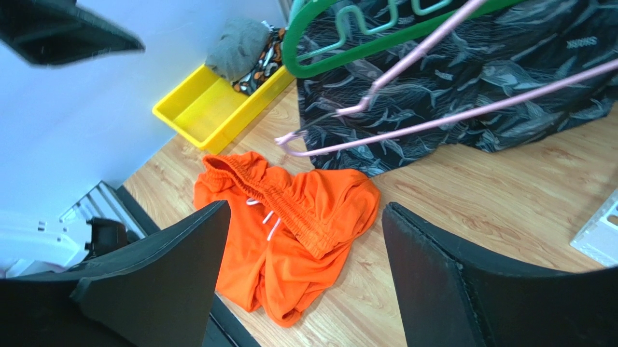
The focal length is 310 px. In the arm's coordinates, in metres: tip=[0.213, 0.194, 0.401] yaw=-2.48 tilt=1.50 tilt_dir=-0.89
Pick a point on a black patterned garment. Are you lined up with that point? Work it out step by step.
Black patterned garment: at (531, 44)
Going straight down, the gripper lands at: (374, 331)
Error right in the picture ≈ 0.248 m
Error up in the picture ≈ 0.276 m
Picture right, in the arm's axes = (cos(yaw), sin(yaw)) = (cos(-2.48), sin(-2.48)) = (-0.789, -0.614)
Picture up, in the arm's axes = (-sin(yaw), cos(yaw)) = (0.614, -0.789)
Move = error right · picture right + error up · picture up = 0.248 · (-0.789, -0.614) + 0.276 · (0.614, -0.789) = (-0.026, -0.370) m
New position = tip + move = (0.213, 0.194) + (-0.026, -0.370) = (0.187, -0.176) m
Distance to move = √((-0.026)² + (-0.370)²) = 0.371 m
Lined up (within 0.02 m)? 0.371 ≥ 0.02, so no
